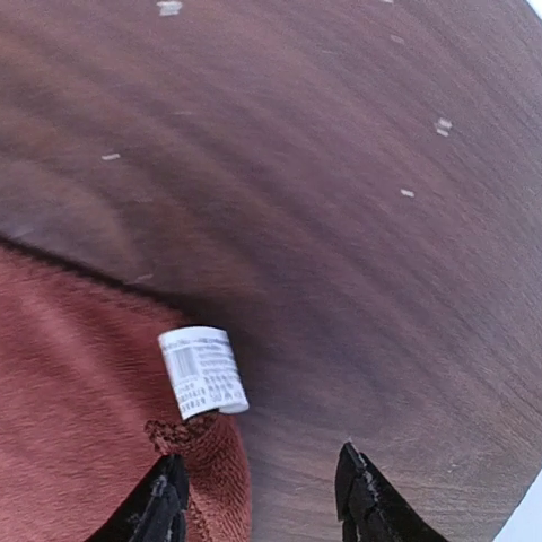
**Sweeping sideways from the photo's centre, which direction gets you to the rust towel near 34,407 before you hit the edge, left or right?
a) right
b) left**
b)

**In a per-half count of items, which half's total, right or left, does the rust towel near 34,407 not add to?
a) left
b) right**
b)

